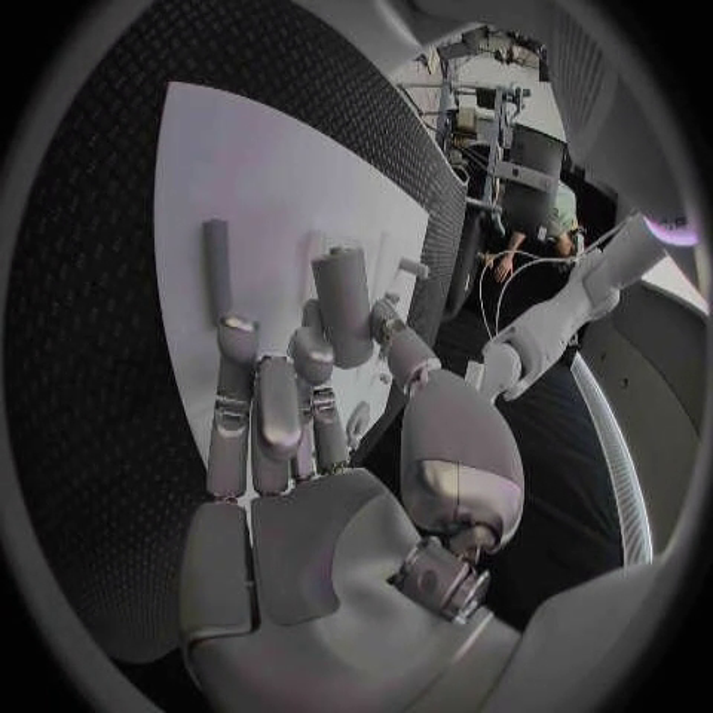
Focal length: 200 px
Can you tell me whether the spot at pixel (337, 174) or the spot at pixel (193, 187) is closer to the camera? the spot at pixel (193, 187)
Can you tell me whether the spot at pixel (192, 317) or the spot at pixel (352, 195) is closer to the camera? the spot at pixel (192, 317)
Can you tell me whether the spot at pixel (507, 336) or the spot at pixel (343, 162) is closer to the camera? the spot at pixel (343, 162)
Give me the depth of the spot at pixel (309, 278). around 16.6 centimeters
